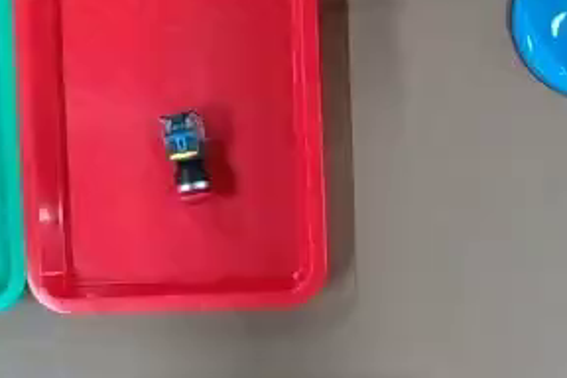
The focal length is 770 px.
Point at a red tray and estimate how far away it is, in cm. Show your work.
Position in the image: (150, 20)
Endpoints: (21, 119), (320, 107)
Apparent size = sqrt((320 - 21)**2 + (119 - 107)**2) = 299 px
Physical size ~ 26.0 cm
Distance = focal length * physical size / apparent size = 770 * 26.0 / 299 = 67.0 cm
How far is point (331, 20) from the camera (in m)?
0.66
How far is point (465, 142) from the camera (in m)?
0.66
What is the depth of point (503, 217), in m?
0.66
